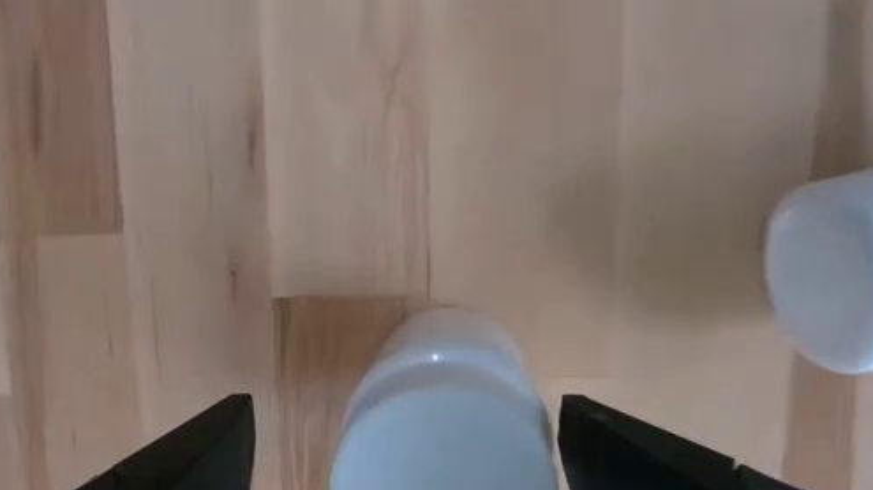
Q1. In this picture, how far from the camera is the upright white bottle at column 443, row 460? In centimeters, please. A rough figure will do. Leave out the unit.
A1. 9

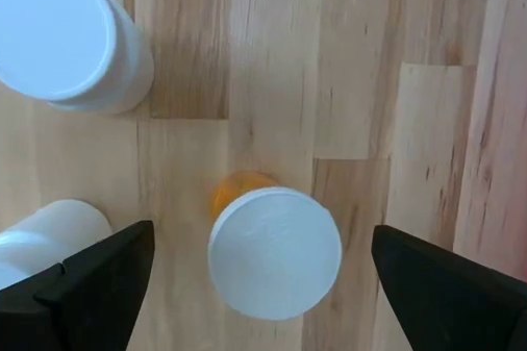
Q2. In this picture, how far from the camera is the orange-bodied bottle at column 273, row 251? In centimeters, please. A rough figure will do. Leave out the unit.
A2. 11

